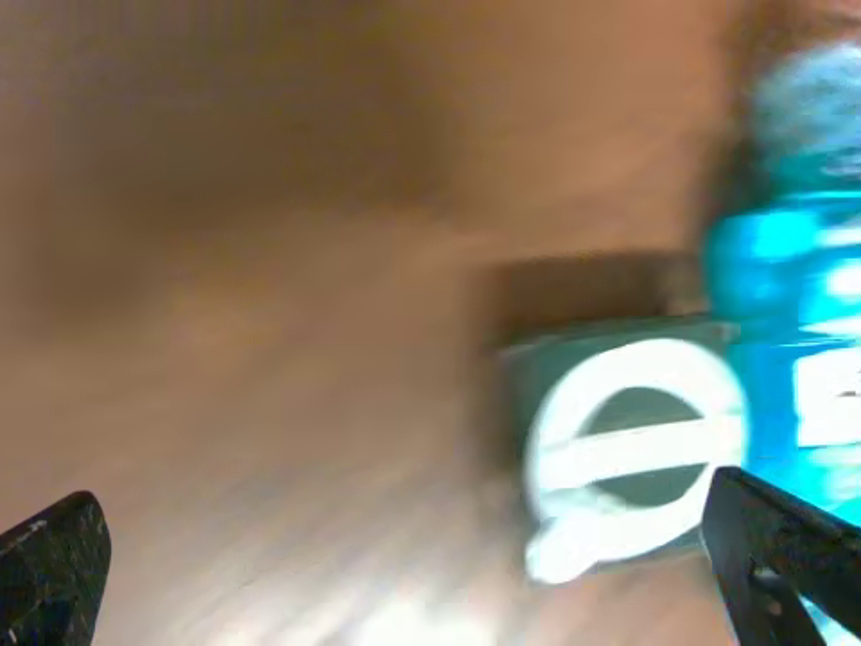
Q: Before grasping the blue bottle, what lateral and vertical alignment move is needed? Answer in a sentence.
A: To aim the arm at the blue bottle, jog it 11.7 cm to the right and 2.0 cm up.
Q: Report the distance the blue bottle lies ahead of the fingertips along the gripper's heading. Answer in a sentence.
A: Counting only the direction the gripper points, the blue bottle is ahead of the jaw tips by 7.4 cm.
